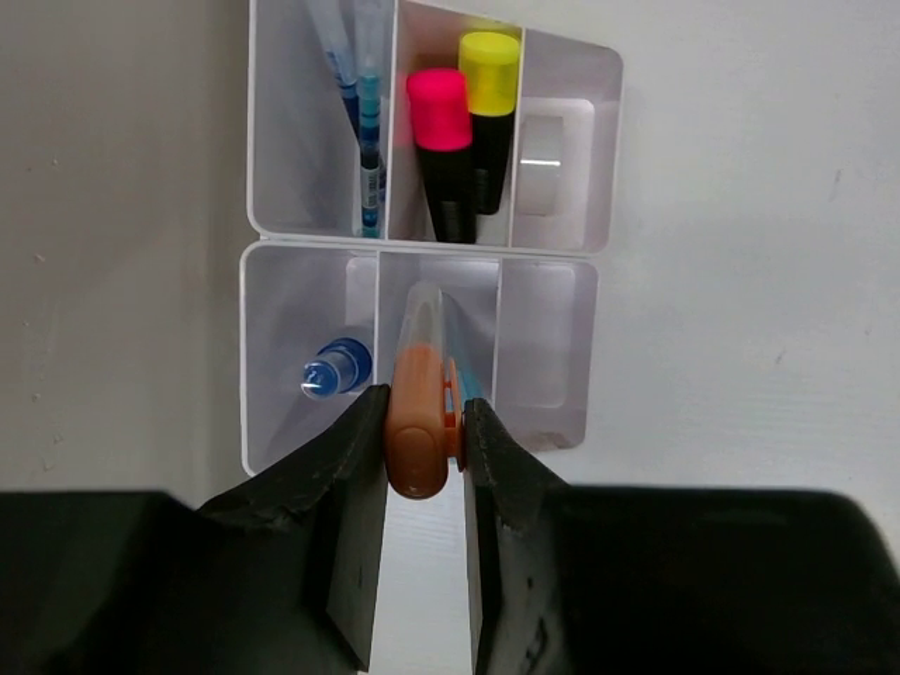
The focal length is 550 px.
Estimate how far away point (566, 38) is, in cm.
23.7
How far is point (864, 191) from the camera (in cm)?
30.9
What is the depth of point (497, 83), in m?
0.237
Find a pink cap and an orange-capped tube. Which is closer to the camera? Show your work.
Pink cap: pixel (439, 106), depth ≈ 24.0 cm
Orange-capped tube: pixel (414, 425), depth ≈ 12.6 cm
Compare the depths: 12.6 < 24.0
Closer: orange-capped tube
